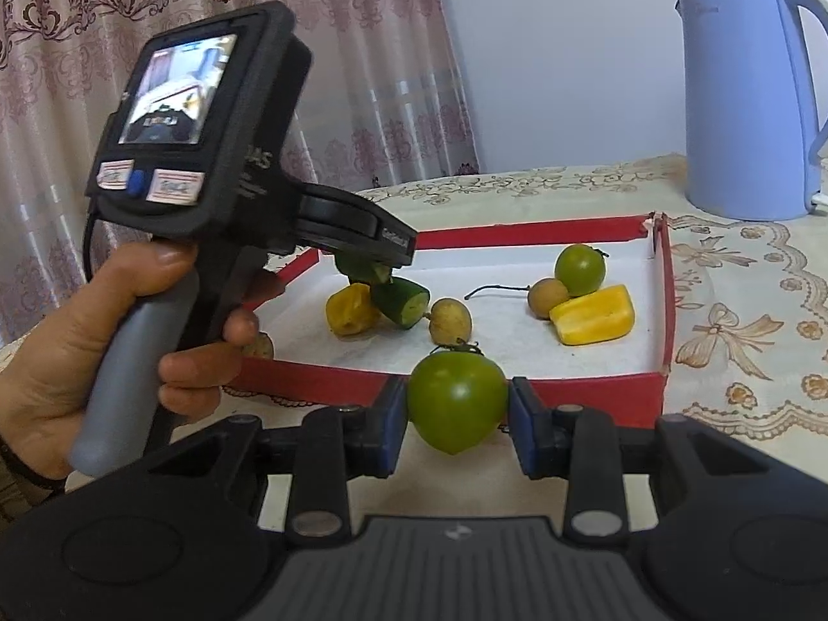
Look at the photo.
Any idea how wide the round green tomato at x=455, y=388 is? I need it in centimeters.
3.0 centimeters or so.
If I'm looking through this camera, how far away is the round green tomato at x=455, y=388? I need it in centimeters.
Around 13.3 centimeters.
